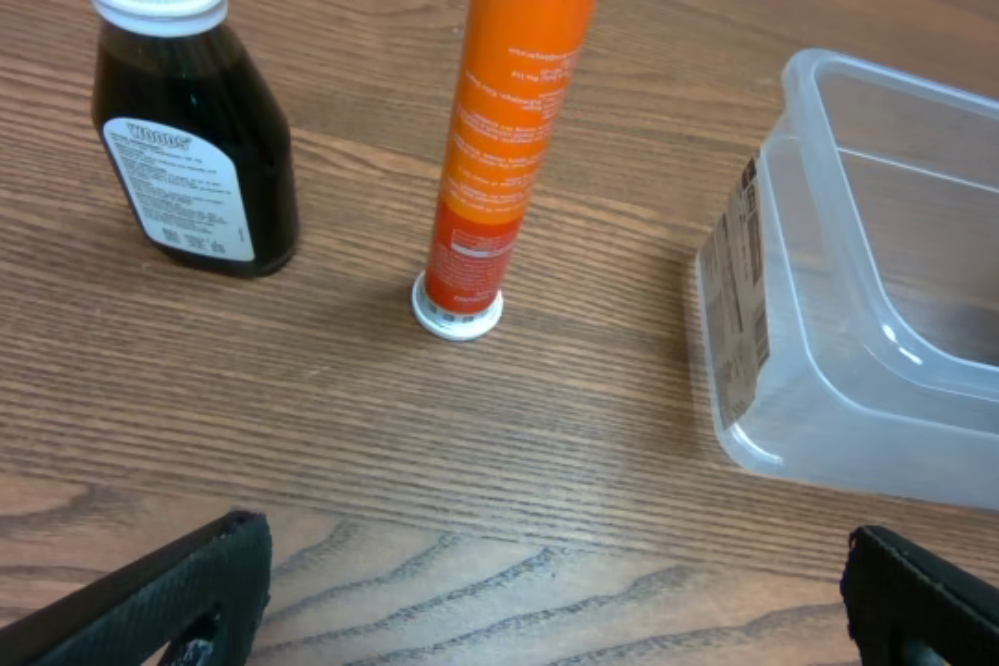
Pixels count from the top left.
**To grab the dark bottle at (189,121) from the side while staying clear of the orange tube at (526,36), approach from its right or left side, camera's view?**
left

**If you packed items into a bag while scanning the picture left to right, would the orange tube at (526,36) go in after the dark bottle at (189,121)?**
yes

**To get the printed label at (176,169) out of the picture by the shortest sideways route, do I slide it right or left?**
left

